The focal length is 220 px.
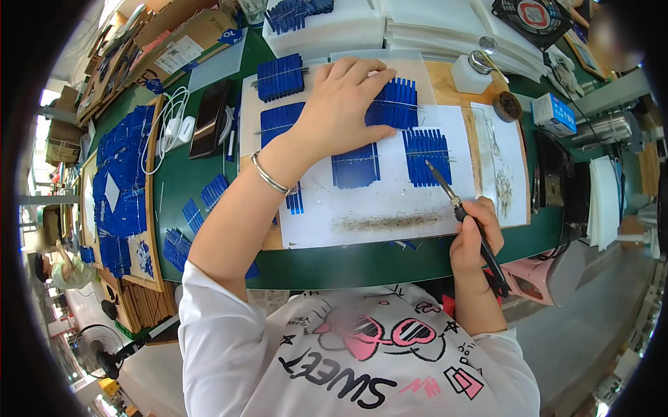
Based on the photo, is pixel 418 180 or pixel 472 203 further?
pixel 418 180

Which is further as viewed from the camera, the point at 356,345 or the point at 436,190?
the point at 436,190

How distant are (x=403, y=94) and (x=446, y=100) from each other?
0.100 meters

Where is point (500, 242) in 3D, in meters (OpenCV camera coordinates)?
(0.193, 0.039, 0.220)

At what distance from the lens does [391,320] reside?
0.263 m

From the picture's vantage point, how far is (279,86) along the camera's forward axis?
27.5cm

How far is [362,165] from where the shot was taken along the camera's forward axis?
0.953ft

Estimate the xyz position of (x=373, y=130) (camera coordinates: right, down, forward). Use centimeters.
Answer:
(3.1, -9.5, 23.8)

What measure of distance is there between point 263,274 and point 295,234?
111 millimetres

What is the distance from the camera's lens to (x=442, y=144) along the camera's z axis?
28.4 cm

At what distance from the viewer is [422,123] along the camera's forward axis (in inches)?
11.03

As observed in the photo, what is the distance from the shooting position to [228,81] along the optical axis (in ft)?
1.019

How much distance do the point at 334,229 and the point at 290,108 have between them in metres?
0.190

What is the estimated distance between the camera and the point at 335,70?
0.203 metres

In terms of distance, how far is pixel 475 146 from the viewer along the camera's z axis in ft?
0.930

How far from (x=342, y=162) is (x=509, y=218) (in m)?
0.290

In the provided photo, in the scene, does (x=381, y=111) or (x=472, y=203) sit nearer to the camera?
(x=472, y=203)

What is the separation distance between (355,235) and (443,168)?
0.526 ft

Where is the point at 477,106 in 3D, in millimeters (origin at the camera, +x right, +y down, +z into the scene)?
(217, -176, 279)

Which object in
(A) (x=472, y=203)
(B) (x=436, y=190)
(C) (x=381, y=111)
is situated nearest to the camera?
(A) (x=472, y=203)

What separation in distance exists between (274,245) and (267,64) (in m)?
0.293

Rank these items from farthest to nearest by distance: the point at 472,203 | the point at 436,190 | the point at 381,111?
the point at 436,190 > the point at 381,111 > the point at 472,203

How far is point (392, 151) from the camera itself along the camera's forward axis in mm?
288
